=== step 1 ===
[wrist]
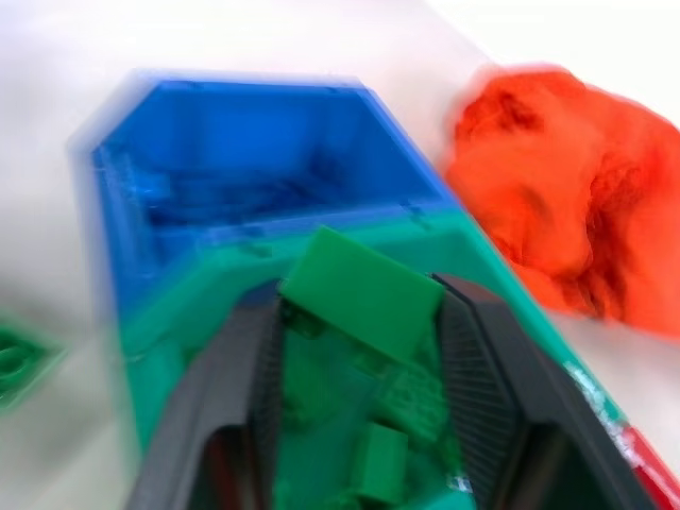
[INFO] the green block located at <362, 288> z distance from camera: 8.8 centimeters
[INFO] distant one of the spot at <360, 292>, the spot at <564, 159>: the spot at <564, 159>
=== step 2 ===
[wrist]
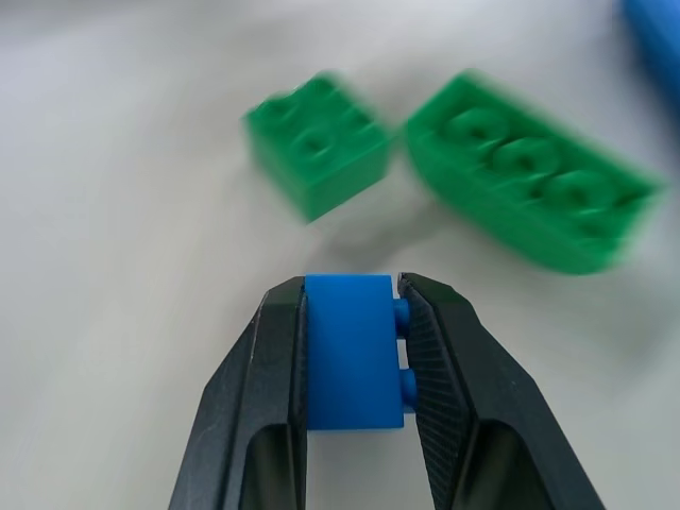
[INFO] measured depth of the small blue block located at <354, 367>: 8.5 centimeters
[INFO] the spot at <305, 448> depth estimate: 7.0 centimeters
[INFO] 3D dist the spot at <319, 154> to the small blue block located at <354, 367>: 5.9 centimeters
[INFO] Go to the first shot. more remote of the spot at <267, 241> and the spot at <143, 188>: the spot at <143, 188>
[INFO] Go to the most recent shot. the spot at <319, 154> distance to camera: 11.4 centimeters
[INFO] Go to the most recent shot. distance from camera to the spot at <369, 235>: 13.0 centimeters
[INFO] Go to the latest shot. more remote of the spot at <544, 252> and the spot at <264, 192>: the spot at <264, 192>
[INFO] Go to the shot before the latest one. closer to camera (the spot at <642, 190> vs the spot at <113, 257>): the spot at <113, 257>
